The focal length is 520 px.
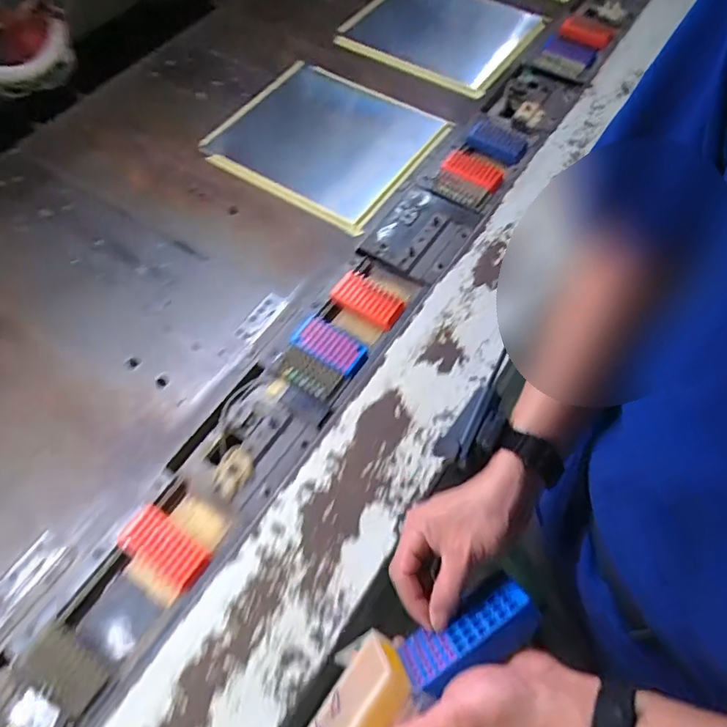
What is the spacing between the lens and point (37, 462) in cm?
75.4

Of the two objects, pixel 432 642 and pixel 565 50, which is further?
pixel 565 50

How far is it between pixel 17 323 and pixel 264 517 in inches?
22.09

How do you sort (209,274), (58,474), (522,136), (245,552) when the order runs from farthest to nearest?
(522,136) > (209,274) > (58,474) > (245,552)

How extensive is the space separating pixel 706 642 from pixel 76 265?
3.201ft

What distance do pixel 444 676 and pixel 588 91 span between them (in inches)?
44.45

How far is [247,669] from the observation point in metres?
0.570

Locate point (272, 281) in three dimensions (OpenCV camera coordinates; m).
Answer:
(-0.166, -0.150, 0.957)

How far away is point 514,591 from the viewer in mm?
415

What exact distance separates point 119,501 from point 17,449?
19.7 centimetres

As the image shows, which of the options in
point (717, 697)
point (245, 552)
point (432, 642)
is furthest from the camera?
point (245, 552)

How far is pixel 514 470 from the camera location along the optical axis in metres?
0.426

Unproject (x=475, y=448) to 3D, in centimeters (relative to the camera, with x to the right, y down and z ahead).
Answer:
(9.7, 7.3, 45.3)

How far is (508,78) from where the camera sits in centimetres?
117.0

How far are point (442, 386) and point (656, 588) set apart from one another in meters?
0.402

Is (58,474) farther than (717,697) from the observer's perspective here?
Yes

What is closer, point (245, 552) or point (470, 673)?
point (470, 673)

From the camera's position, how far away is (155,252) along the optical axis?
929 mm

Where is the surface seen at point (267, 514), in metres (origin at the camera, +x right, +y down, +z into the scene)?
(-0.119, 0.188, 0.654)

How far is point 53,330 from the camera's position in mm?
844

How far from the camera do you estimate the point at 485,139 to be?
1075 mm

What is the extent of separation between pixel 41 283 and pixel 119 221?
0.592ft

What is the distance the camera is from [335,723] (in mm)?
398
